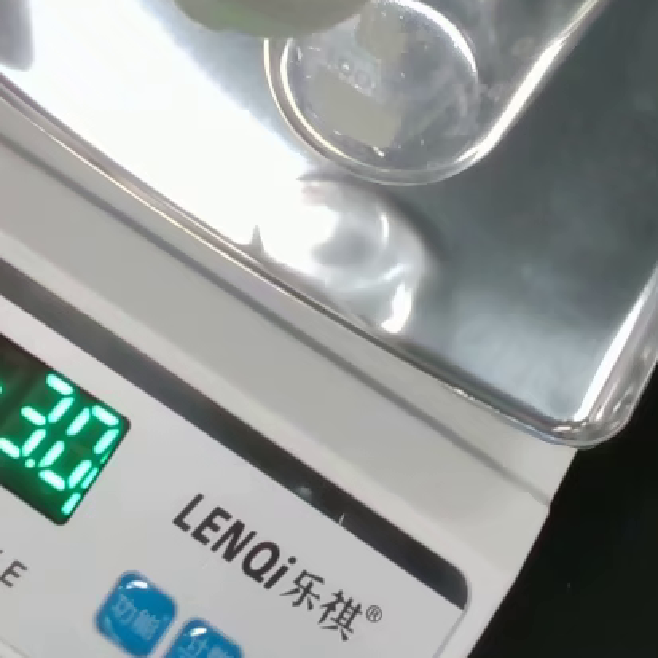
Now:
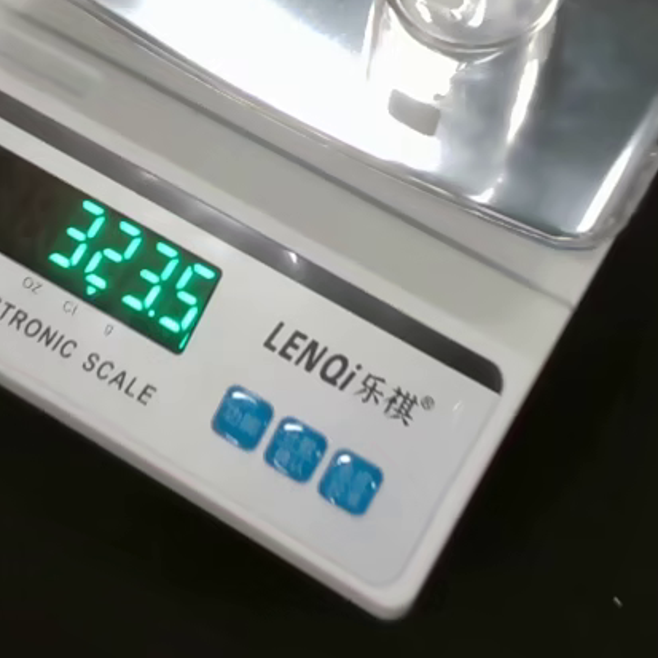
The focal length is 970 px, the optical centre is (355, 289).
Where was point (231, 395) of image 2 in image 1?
[125, 584]
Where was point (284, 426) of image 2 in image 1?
[189, 629]
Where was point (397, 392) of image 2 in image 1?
[337, 597]
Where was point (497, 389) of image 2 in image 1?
[461, 602]
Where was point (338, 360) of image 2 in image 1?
[267, 550]
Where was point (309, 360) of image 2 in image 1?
[231, 547]
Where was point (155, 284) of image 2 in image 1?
[39, 426]
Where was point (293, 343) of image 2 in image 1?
[213, 523]
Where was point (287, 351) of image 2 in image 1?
[203, 532]
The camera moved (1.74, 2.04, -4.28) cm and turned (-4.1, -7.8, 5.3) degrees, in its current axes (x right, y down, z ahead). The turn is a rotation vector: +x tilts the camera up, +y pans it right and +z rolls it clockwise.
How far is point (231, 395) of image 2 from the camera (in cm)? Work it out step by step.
In image 1: (125, 584)
Lens distortion: small
Corrected for the turn = (125, 584) rotated by (4.1, 7.8, -5.3) degrees = (288, 518)
Shift in y = 518 − 395 = 123 px
Pixels from centre = 518 − 289 = 229 px
Depth = (focal length × move down − pixels from centre × move ahead) / shift = (970 × 2.04 − 229 × (-4.28)) / 123 = (1978.8 − (-980.12)) / 123 = 2958.92 / 123 = 24.1 cm
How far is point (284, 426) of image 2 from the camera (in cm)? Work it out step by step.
In image 1: (189, 629)
Lens distortion: small
Corrected for the turn = (189, 629) rotated by (4.1, 7.8, -5.3) degrees = (352, 557)
Shift in y = 557 − 426 = 131 px
Pixels from centre = 557 − 289 = 268 px
Depth = (focal length × move down − pixels from centre × move ahead) / shift = (970 × 2.04 − 268 × (-4.28)) / 131 = (1978.8 − (-1147.04)) / 131 = 3125.84 / 131 = 23.9 cm
